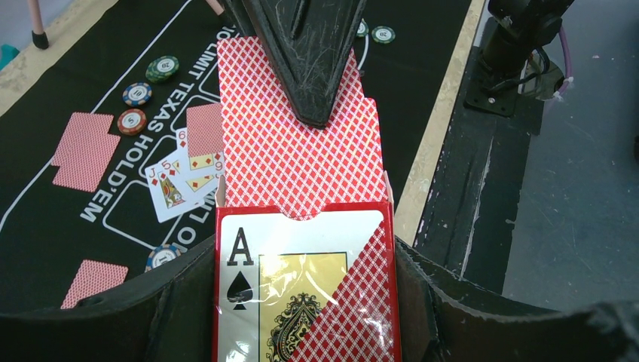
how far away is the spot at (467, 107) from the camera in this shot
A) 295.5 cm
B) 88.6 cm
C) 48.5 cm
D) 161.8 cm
C
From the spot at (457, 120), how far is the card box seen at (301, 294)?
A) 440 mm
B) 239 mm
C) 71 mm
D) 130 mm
A
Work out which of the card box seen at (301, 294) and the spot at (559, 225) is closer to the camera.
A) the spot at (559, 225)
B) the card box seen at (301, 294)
B
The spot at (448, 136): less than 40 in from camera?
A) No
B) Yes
B
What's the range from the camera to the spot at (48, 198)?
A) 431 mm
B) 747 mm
A
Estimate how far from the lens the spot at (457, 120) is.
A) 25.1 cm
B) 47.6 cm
B
